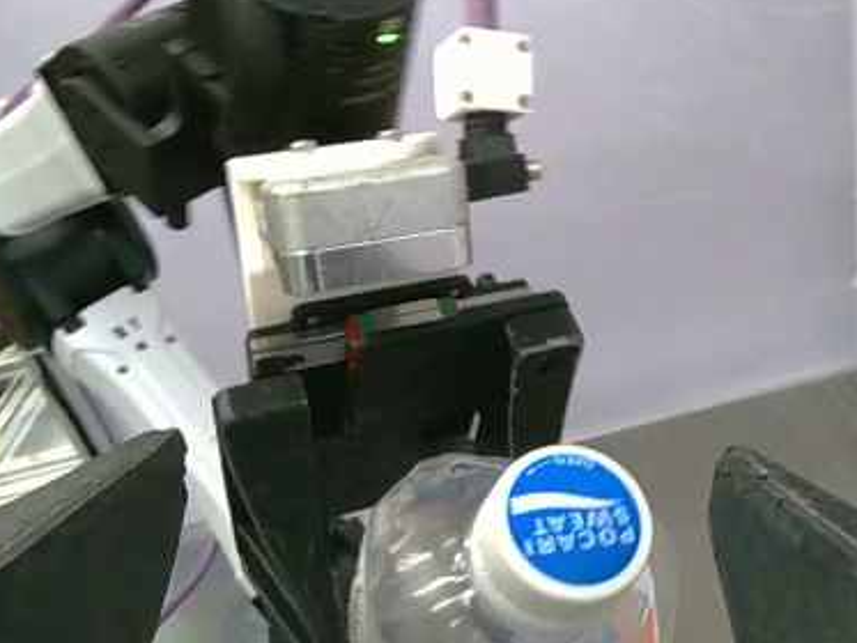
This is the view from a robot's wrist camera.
Find the left/right offset of the bottle at (513, 598) relative to the tips of the gripper. [m]
right 0.012
is the blue-white cap at (564, 524) more right than the gripper fingers
Yes or no?
yes
